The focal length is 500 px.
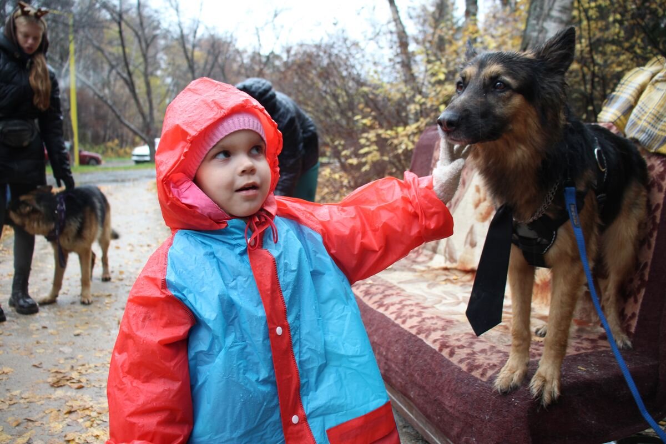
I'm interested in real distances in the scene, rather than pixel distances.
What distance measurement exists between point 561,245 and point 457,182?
70cm

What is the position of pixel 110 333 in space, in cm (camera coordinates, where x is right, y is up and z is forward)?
(-212, -106, 472)

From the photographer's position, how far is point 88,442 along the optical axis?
303 centimetres

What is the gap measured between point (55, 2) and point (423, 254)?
57.0 ft

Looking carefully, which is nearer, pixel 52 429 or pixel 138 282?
pixel 138 282

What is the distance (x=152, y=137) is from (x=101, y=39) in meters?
6.32

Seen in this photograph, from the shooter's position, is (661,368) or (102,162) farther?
(102,162)

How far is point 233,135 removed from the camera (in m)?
1.73

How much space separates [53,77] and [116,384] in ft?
14.3

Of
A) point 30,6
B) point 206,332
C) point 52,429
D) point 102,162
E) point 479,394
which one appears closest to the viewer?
point 206,332

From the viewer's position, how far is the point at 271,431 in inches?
63.4

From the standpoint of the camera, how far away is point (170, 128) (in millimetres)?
1707

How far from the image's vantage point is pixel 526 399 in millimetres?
2213

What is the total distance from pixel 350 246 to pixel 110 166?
89.1ft

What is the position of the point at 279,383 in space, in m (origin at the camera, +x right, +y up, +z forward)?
(-0.17, -0.52, 1.61)

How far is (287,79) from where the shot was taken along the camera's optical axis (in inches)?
448

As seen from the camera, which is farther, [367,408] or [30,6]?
[30,6]

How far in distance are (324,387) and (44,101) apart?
4.44 meters

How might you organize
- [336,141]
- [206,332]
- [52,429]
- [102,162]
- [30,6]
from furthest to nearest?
[102,162] → [336,141] → [30,6] → [52,429] → [206,332]

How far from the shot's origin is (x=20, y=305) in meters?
4.92

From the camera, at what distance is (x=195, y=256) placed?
1.66 m

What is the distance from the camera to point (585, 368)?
2461 millimetres

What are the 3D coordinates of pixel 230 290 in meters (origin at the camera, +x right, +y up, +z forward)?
(-0.34, -0.23, 1.64)
